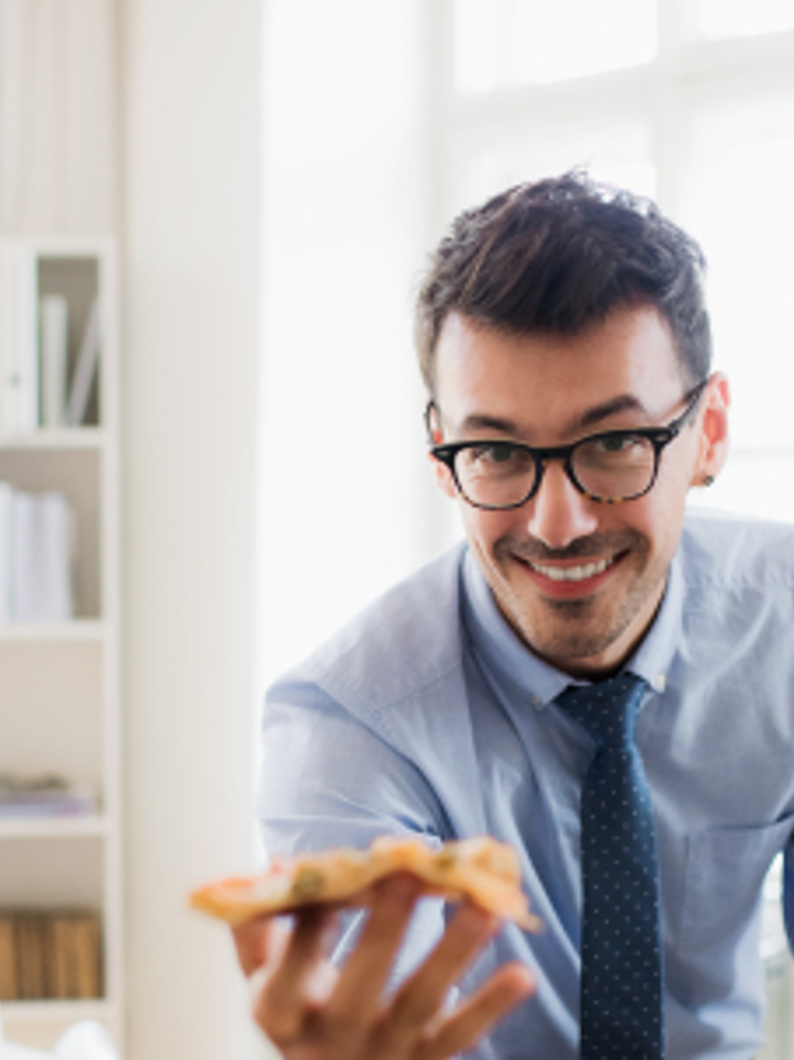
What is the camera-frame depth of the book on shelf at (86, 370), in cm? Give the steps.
Edges: (93, 302), (78, 426)
Actual span across the line of sight: about 26.9 cm
Span in the image = sqrt((93 - 78)^2 + (426 - 302)^2) = 125 px
Focal length: about 1540 px
Distance from the camera = focal length * actual span / span in the image = 1540 * 26.9 / 125 = 331.4 cm
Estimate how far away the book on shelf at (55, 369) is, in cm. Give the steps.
Edges: (53, 294), (52, 428)
Actual span across the line of sight: about 28.6 cm
Span in the image = sqrt((53 - 52)^2 + (428 - 294)^2) = 134 px
Distance from the camera = focal length * actual span / span in the image = 1540 * 28.6 / 134 = 328.7 cm
